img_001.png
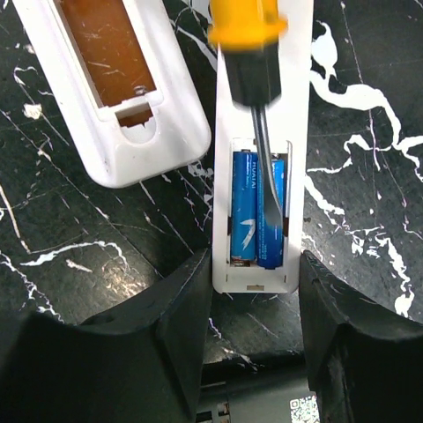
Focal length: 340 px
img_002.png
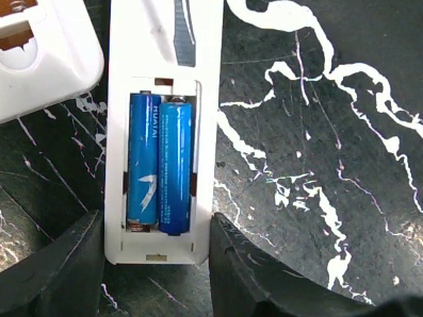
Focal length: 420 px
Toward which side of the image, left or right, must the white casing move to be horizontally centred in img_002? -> Right.
